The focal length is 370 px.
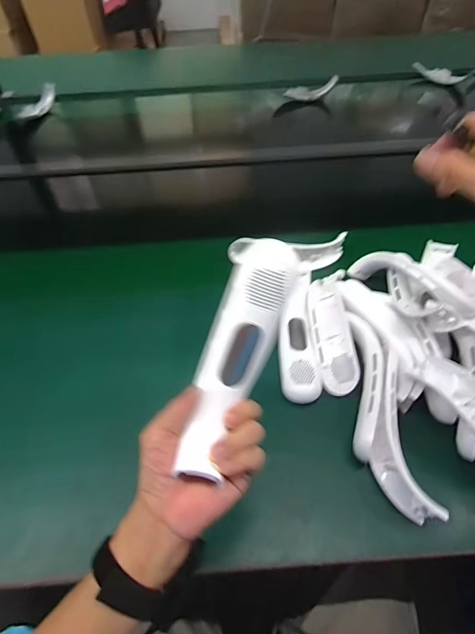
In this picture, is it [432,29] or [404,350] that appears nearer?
[404,350]

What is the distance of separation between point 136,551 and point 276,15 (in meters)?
1.879

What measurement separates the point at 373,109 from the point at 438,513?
84.09 inches

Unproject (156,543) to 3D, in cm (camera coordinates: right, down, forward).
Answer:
(-6.3, 17.6, 28.6)

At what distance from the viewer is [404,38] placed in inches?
61.56

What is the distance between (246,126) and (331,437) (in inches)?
91.26

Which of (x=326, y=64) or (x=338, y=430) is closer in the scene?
(x=338, y=430)

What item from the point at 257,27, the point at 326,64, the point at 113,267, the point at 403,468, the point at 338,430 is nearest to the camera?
the point at 403,468

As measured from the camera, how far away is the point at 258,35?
5.086ft

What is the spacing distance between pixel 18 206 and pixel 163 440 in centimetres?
156.4

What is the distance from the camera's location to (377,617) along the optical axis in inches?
20.70

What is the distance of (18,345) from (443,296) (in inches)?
27.00

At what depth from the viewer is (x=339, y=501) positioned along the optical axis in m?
0.408

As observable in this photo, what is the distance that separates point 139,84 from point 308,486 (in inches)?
76.34

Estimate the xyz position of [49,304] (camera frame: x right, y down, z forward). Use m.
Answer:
(-0.385, -0.026, 0.750)

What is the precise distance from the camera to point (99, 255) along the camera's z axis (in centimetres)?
83.5

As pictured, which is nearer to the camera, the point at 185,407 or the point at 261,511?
the point at 185,407

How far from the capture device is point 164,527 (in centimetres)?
28.8

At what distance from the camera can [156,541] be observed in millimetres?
286

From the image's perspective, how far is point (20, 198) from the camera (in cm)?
148.9

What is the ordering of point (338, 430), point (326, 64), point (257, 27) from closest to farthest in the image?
point (338, 430), point (257, 27), point (326, 64)

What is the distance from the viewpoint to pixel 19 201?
1.491 m

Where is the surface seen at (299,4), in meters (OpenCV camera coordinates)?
(0.251, -1.257, 1.479)
